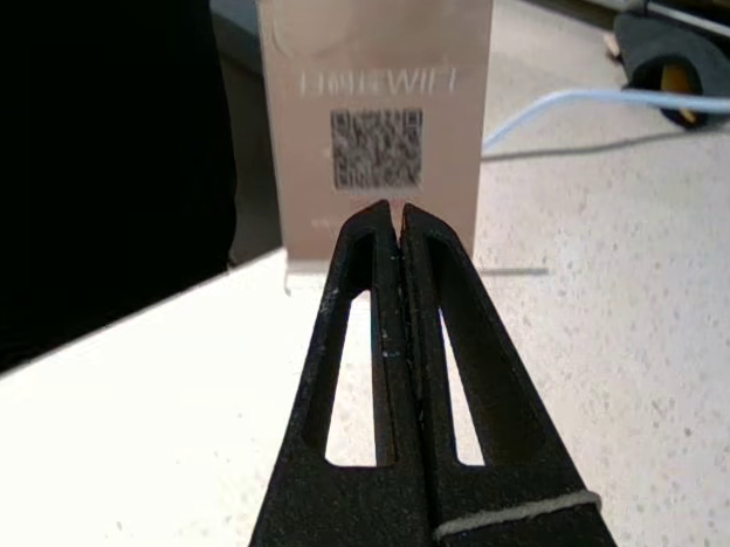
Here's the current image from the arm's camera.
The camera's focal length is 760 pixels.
I need to know which is nearer the camera, pixel (542, 159) or pixel (201, 423). Use a full sentence. Answer: Measured from the camera, the closer of pixel (542, 159) and pixel (201, 423) is pixel (201, 423).
I want to know how far pixel (710, 316) is from the camera. Tell me briefly. Answer: Pixel (710, 316) lies at roughly 37.8 centimetres from the camera.
Tell me the distance from the camera to pixel (665, 133). Tell me briefly. Answer: Pixel (665, 133) is at a depth of 51.3 centimetres.
From this vantage point, how far off is pixel (689, 415)? Tell me briefly. Answer: In camera coordinates, pixel (689, 415) has a depth of 33.2 centimetres.
For my depth test, please say which of pixel (668, 15) and pixel (353, 84) is the farther object. Use a full sentence. Answer: Checking pixel (668, 15) against pixel (353, 84), the farther from the camera turns out to be pixel (668, 15).
Find the real distance, not the image one, between pixel (353, 84) and pixel (668, 15). Tell me briefly. Answer: Between pixel (353, 84) and pixel (668, 15), the distance is 35.0 centimetres.
